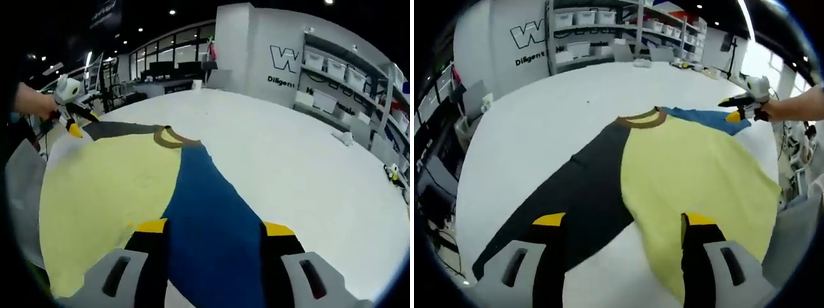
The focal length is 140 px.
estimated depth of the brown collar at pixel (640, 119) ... 313 mm
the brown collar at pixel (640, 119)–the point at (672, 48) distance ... 3528 mm
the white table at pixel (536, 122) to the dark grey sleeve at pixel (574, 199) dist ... 268 mm
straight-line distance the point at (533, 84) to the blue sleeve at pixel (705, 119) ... 871 mm
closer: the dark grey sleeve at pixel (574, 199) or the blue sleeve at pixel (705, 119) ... the dark grey sleeve
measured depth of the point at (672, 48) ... 2451 mm
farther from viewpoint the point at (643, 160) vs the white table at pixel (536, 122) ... the white table at pixel (536, 122)
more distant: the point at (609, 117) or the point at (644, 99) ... the point at (644, 99)
